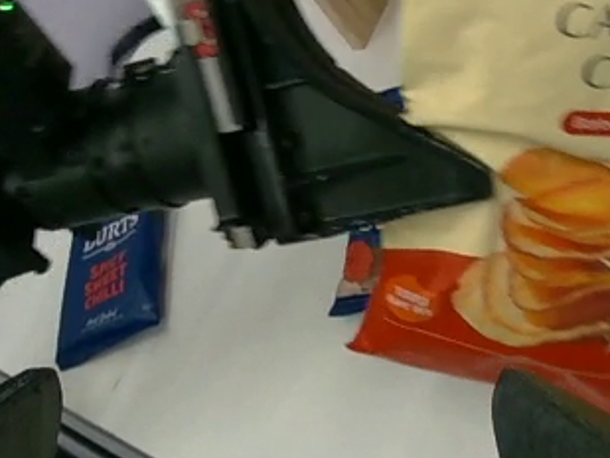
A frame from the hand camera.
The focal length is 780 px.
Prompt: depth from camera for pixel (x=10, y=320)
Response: Around 83.3 cm.

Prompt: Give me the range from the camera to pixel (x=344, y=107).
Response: About 30.3 cm from the camera.

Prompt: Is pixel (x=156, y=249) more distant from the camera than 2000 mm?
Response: No.

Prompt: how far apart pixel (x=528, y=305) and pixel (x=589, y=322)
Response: I get 2.7 cm.

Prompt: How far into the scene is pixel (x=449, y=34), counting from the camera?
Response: It's 28.0 cm away.

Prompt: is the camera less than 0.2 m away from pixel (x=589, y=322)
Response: No.

